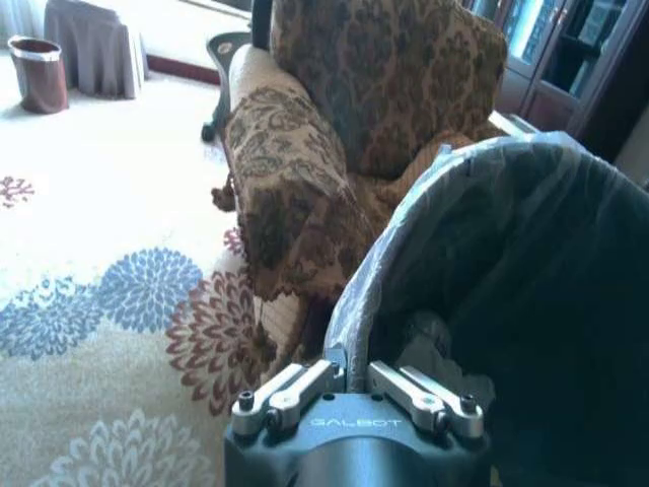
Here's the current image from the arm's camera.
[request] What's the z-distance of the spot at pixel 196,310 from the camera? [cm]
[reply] 126.8 centimetres.
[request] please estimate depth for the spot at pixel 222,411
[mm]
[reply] 1059 millimetres.
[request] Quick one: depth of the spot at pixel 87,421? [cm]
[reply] 93.3 centimetres.
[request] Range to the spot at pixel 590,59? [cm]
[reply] 188.8 centimetres.
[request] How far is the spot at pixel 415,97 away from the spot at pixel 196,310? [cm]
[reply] 102.8 centimetres.
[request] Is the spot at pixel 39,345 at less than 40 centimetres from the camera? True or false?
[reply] False.
